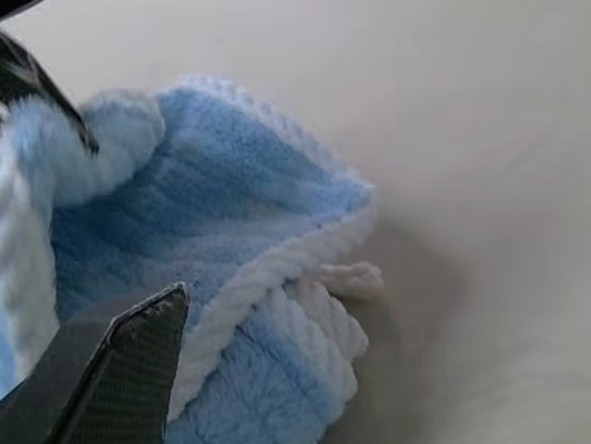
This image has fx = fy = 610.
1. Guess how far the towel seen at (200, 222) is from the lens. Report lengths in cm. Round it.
approx. 19 cm
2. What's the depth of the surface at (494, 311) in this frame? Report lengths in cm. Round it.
approx. 17 cm
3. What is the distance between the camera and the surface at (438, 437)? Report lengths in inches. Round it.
approx. 6 in
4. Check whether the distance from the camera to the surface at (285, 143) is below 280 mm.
yep
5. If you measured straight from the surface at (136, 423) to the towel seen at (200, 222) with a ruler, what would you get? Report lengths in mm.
approx. 112 mm
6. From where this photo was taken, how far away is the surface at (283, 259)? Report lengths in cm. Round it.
approx. 15 cm
